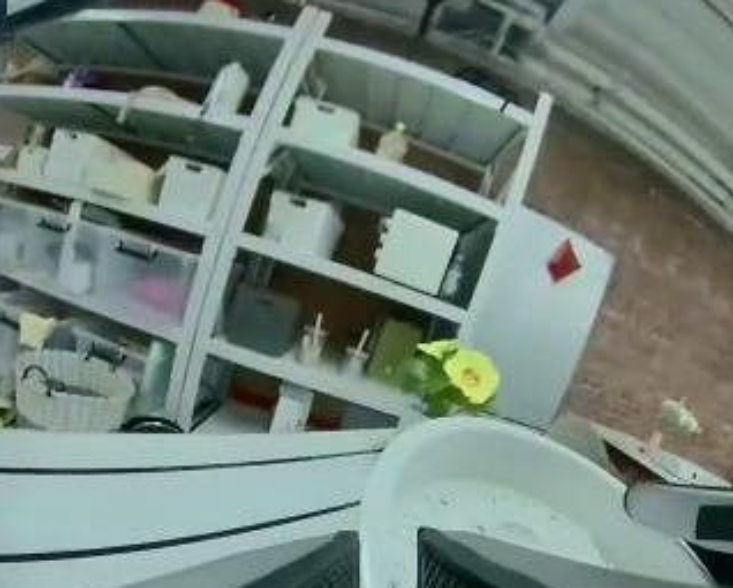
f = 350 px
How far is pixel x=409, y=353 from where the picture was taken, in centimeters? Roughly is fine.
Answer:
150cm
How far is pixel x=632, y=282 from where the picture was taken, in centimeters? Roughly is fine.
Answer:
195cm
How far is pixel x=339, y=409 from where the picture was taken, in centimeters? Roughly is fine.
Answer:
180cm
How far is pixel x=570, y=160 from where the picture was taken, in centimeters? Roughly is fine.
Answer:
195cm
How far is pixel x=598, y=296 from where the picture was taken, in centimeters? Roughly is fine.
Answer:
133cm
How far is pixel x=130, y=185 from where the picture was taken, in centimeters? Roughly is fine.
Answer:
125cm
